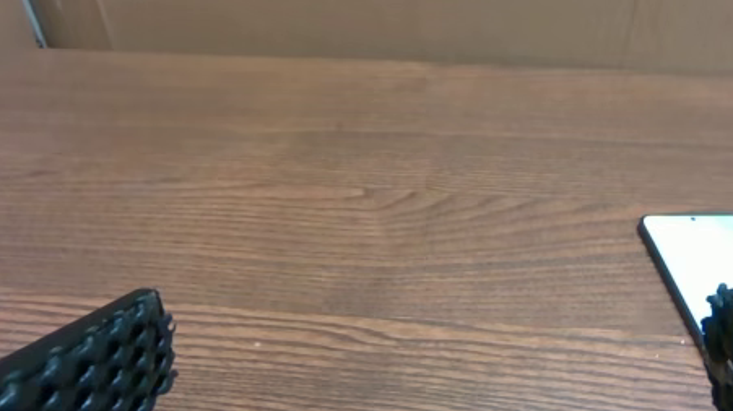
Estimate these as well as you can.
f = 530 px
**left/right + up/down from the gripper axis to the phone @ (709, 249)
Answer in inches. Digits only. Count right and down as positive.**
7.2, 5.6

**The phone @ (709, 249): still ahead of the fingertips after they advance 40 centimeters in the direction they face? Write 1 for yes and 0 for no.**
0

